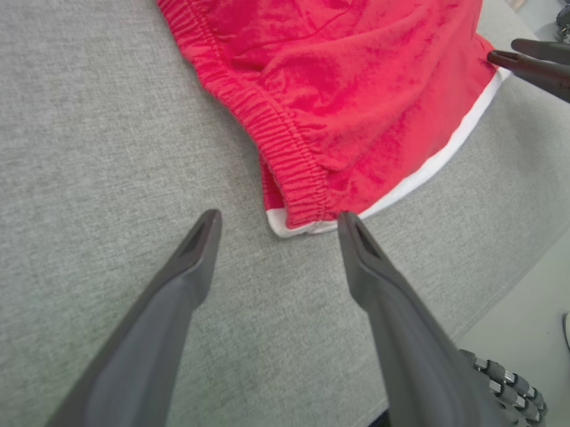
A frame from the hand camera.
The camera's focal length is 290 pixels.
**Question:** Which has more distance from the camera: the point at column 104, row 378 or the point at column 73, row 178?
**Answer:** The point at column 73, row 178, by depth.

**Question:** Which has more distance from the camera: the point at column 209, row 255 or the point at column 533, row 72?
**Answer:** The point at column 533, row 72, by depth.

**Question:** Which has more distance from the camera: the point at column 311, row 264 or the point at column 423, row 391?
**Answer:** The point at column 311, row 264, by depth.

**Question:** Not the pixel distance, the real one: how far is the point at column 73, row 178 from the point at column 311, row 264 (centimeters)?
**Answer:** Close to 10.1 centimeters.

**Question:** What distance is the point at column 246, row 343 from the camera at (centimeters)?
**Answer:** Its depth is about 11.3 centimeters.

